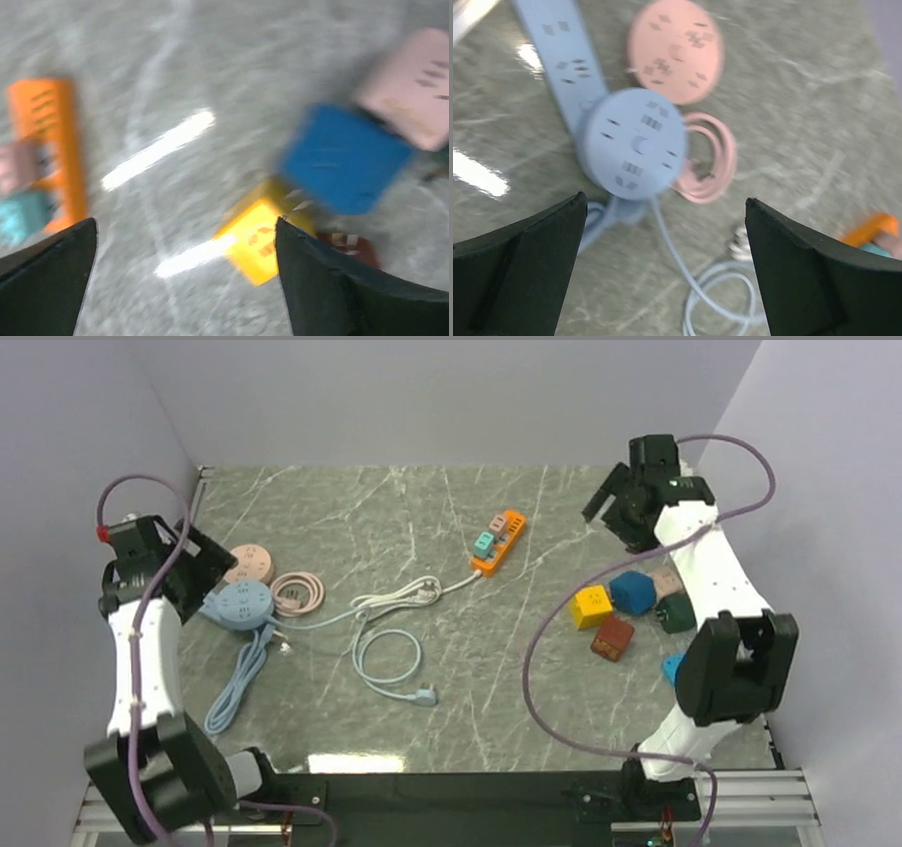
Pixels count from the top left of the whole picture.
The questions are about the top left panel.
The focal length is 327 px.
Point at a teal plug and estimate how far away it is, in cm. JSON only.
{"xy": [19, 217], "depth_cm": 30.7}
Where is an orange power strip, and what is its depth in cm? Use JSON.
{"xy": [48, 113], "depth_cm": 31.6}
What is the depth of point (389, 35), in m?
0.24
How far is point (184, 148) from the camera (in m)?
0.32
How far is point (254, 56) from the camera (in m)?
0.28
